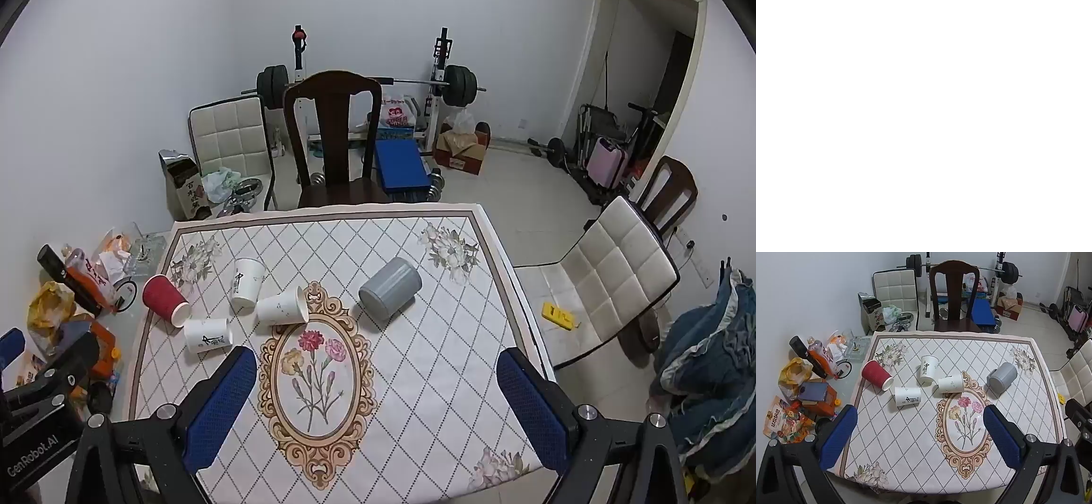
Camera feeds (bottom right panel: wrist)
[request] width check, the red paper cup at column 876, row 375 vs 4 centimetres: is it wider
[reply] Yes.
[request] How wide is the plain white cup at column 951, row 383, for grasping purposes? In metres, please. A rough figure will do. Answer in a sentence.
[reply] Side to side, the width of the plain white cup at column 951, row 383 is about 0.06 metres.
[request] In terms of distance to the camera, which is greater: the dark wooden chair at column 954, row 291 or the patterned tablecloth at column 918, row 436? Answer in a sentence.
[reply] From the camera's viewpoint, the farther of the dark wooden chair at column 954, row 291 and the patterned tablecloth at column 918, row 436 is the dark wooden chair.
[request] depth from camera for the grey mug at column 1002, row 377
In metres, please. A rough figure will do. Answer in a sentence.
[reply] The grey mug at column 1002, row 377 appears at a camera distance of 0.48 metres.
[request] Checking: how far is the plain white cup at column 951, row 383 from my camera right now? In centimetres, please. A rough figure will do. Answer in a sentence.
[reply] From the lens, the plain white cup at column 951, row 383 is about 50 centimetres away.
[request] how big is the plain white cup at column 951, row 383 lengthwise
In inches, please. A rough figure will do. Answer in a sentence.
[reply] Tip to tip, the plain white cup at column 951, row 383 measures about 4 inches.
